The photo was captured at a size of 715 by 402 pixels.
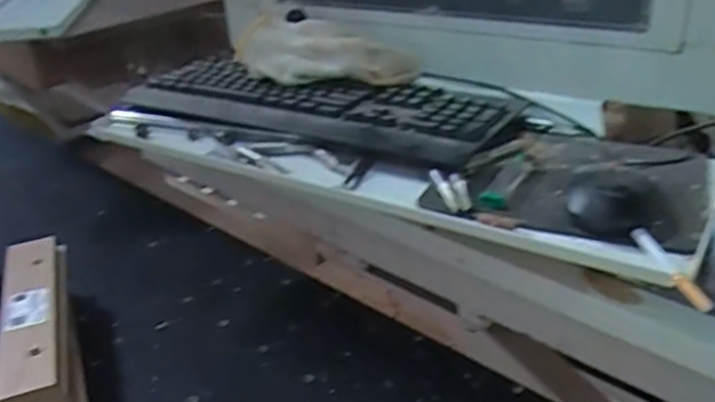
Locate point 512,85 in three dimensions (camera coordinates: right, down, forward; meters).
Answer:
(0.163, -0.122, 0.702)

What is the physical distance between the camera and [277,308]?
81.1cm

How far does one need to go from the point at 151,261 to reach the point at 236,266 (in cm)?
13.4

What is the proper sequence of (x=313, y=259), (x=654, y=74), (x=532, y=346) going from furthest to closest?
(x=313, y=259) → (x=532, y=346) → (x=654, y=74)

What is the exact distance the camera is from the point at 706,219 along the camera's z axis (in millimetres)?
496

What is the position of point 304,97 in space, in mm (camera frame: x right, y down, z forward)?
(-56, -109, 698)

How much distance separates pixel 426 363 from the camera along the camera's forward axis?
0.708 m

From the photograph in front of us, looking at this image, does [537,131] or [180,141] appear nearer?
[537,131]

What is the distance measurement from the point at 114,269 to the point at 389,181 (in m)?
0.479

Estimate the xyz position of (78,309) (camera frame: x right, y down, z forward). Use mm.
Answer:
(-351, 137, 841)

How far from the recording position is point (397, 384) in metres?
0.683

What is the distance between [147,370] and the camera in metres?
0.734

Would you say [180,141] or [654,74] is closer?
[654,74]

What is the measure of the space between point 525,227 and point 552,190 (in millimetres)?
69

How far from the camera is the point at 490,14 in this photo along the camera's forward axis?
0.687m

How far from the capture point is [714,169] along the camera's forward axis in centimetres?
58.1

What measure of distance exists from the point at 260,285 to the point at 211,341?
4.27 inches

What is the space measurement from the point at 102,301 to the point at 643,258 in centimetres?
65.2

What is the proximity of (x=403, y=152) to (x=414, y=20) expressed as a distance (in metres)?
0.186

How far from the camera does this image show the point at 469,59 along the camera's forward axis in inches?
28.11

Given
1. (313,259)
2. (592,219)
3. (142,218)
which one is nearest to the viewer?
(592,219)

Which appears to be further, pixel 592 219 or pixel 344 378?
pixel 344 378

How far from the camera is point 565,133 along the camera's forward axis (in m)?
0.651
